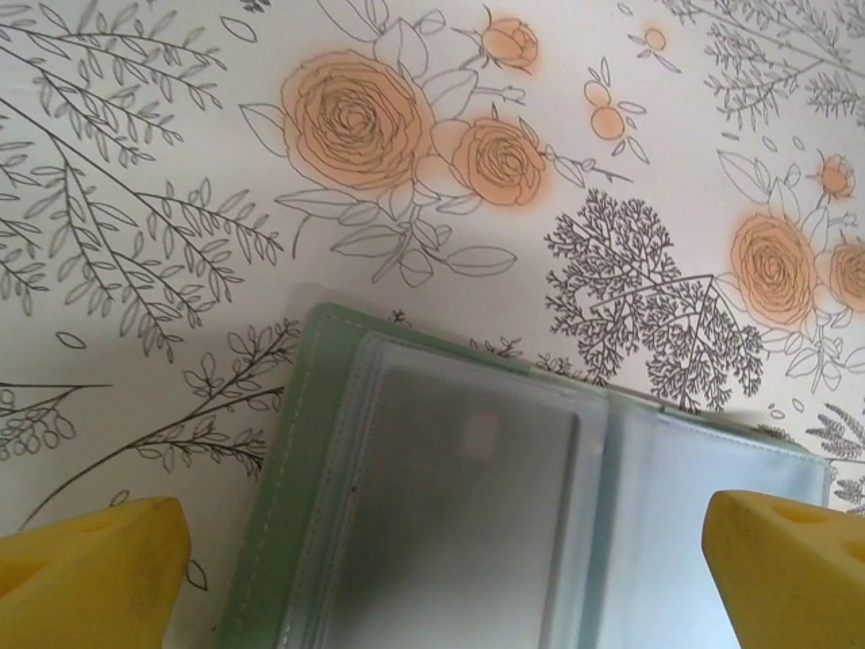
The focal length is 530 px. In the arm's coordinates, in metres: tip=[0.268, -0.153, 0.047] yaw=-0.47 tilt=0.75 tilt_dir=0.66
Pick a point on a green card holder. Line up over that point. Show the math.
Green card holder: pixel (446, 514)
Where the gripper would land: (408, 503)
Gap right in the image ≈ 0.009 m
Gap up in the image ≈ -0.003 m
Image right, in the arm's axes = (cos(yaw), sin(yaw)) = (cos(-0.47), sin(-0.47)) = (0.892, -0.453)
Image up, in the arm's axes = (-sin(yaw), cos(yaw)) = (0.453, 0.892)
Move = gap right * image right + gap up * image up = 0.009 * (0.892, -0.453) + (-0.003) * (0.453, 0.892) = (0.007, -0.007) m
Target = tip + move = (0.268, -0.153) + (0.007, -0.007) = (0.275, -0.160) m
Distance to move = sqrt(0.007^2 + (-0.007)^2) = 0.010 m
Lined up to begin with (within 0.02 m)? 0.010 < 0.02, so yes
